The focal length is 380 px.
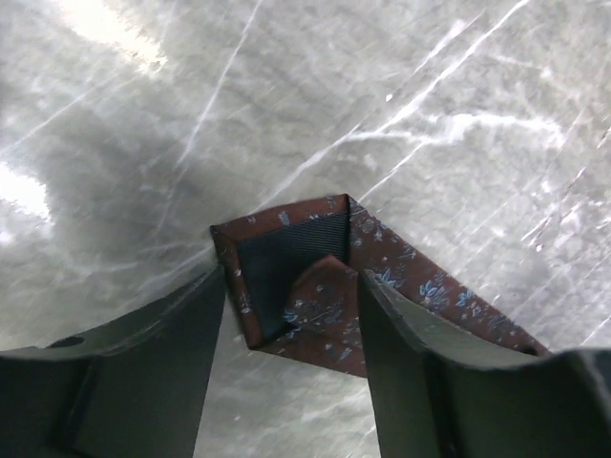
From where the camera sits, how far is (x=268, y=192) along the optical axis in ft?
0.498

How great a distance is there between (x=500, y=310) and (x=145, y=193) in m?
0.233

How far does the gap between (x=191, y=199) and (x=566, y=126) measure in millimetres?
225

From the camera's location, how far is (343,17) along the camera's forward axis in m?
0.144

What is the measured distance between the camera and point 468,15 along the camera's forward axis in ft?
0.555

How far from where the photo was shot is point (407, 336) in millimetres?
81

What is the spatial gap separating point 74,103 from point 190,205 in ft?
0.159

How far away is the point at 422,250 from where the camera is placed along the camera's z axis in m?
0.200

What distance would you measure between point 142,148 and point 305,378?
0.438 feet

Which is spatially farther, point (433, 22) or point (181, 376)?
point (433, 22)

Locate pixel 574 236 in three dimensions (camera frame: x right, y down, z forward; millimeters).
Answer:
(194, 3, 265)

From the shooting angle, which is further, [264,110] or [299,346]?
[299,346]

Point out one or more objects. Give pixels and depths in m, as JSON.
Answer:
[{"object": "fabric", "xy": [402, 277], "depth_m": 0.190}]

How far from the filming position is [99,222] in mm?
128

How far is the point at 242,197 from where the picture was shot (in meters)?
0.147

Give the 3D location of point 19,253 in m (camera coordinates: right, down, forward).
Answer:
(-0.092, 0.007, 0.120)

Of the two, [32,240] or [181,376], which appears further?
[32,240]

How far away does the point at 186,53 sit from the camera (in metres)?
0.124
